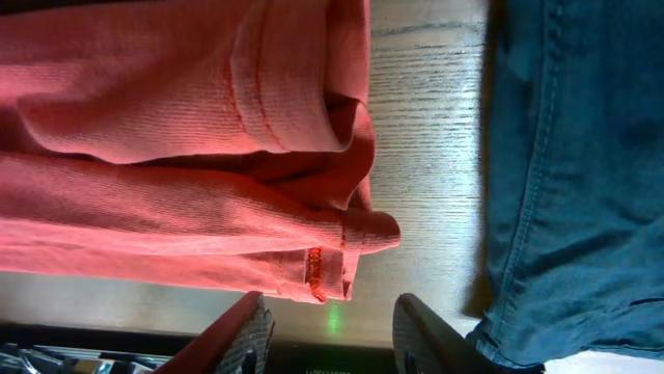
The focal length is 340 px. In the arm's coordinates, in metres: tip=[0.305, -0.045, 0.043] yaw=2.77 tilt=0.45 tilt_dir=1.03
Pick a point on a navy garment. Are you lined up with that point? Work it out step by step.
Navy garment: pixel (575, 208)
Where the gripper would land: (334, 243)
Gap right in the image: about 0.066 m
Gap up in the image: about 0.020 m
Image right, in the arm's axes = (cos(yaw), sin(yaw)) = (cos(2.77), sin(2.77)) = (-0.932, 0.363)
Image up, in the arm's axes = (-sin(yaw), cos(yaw)) = (-0.363, -0.932)
Move = gap right * image right + gap up * image up = 0.066 * (-0.932, 0.363) + 0.020 * (-0.363, -0.932) = (-0.069, 0.005) m
New position = tip + move = (0.305, -0.045) + (-0.069, 0.005) = (0.236, -0.040) m
Distance to move = sqrt((-0.069)^2 + 0.005^2) = 0.069 m
Lined up (within 0.02 m)? 0.069 >= 0.02, so no
